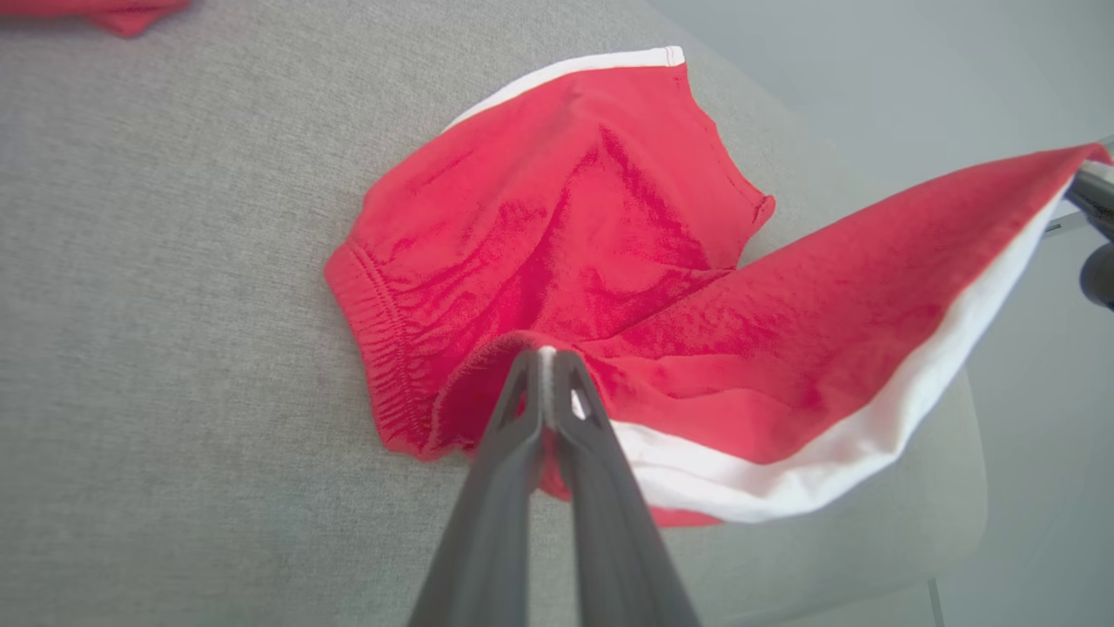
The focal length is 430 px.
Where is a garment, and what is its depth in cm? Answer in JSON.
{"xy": [551, 233], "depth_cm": 19.7}
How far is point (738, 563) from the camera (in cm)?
25.5
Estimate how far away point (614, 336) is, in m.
0.200
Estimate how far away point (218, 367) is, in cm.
14.1
